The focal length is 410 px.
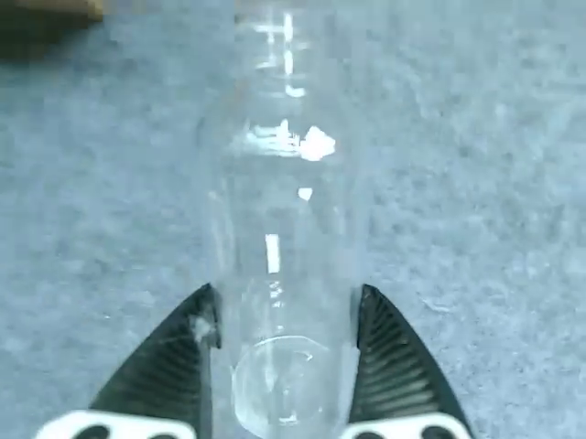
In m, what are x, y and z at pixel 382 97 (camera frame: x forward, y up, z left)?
(0.181, 0.054, -0.035)

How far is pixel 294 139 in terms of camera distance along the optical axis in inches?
6.66

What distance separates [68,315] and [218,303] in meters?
0.11

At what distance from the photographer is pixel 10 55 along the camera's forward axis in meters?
0.17

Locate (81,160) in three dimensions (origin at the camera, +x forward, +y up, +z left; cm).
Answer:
(17.7, 2.5, 9.5)

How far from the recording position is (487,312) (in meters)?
0.20

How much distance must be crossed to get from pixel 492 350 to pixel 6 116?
0.813 ft

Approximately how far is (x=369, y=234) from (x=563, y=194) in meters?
0.09

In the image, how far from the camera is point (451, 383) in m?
0.21

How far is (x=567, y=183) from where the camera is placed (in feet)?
0.64

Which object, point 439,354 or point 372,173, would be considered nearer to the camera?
point 372,173

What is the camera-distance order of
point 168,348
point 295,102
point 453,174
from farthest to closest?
point 453,174, point 295,102, point 168,348

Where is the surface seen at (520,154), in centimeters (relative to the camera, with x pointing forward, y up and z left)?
(19.0, 3.0, -10.0)

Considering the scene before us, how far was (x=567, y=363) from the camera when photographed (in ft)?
0.70

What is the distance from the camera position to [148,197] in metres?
0.18

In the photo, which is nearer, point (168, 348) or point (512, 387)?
point (168, 348)

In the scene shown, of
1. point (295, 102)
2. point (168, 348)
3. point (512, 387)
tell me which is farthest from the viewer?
point (512, 387)

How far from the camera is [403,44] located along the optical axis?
0.18 metres

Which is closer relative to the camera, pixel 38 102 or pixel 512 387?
pixel 38 102

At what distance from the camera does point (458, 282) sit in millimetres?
201

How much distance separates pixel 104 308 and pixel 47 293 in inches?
1.02

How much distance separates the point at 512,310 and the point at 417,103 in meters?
0.11

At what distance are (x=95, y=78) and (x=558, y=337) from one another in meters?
0.25
